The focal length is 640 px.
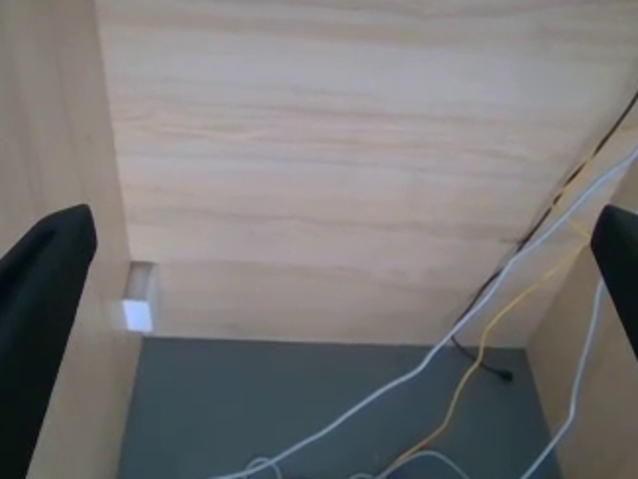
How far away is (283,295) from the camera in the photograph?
1.122m

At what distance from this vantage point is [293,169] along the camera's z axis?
0.930 m

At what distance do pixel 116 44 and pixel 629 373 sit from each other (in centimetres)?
82.7

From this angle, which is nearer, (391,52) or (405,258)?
(391,52)

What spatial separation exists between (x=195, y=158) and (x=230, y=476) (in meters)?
0.508

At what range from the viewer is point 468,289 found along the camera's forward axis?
44.93 inches

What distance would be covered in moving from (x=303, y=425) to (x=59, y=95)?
27.81 inches

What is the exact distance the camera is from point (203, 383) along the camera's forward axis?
1.139 meters

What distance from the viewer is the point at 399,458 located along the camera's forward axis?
1092 millimetres

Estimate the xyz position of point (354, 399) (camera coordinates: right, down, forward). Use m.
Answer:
(0.061, 0.281, 1.152)

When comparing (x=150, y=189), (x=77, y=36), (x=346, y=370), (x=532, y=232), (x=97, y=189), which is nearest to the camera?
(x=77, y=36)

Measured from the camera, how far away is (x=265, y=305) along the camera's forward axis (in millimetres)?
1136

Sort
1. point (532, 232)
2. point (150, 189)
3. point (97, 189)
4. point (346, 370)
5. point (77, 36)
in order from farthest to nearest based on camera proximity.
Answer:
point (346, 370), point (532, 232), point (150, 189), point (97, 189), point (77, 36)

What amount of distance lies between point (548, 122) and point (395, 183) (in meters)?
0.220

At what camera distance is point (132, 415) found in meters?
1.085

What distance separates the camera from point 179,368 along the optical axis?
1149 mm

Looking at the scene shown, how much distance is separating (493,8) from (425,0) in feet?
0.271

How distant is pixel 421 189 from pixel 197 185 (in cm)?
32.3

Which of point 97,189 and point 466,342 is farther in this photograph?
point 466,342

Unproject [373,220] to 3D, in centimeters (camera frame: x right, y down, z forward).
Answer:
(8.3, -2.5, 101.2)

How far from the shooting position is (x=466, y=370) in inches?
47.71

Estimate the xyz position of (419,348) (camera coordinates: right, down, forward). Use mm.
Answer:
(185, 206, 1235)

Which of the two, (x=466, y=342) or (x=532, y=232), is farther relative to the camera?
(x=466, y=342)
